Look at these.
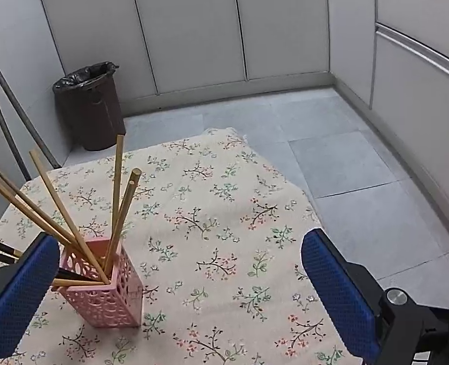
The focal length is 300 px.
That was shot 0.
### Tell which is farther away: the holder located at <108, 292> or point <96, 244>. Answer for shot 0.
Point <96, 244>.

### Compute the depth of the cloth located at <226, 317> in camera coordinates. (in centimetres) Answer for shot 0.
34.8 cm.

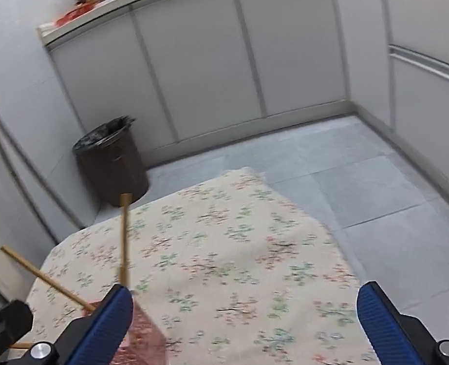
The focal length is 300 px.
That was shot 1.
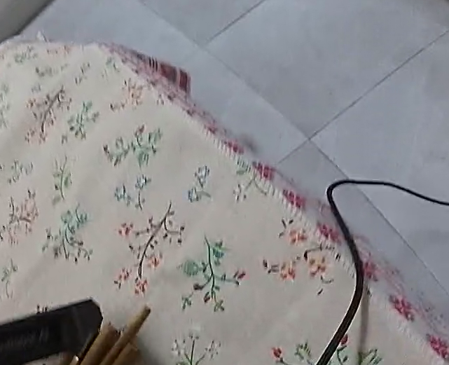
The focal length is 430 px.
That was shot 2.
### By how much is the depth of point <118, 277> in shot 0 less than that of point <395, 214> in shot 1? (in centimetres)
46.5 cm.

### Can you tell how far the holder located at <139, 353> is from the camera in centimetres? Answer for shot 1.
27.6 cm.

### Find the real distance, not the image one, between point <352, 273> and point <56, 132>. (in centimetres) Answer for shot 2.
28.7 cm.

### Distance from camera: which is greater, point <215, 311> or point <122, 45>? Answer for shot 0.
Point <122, 45>.

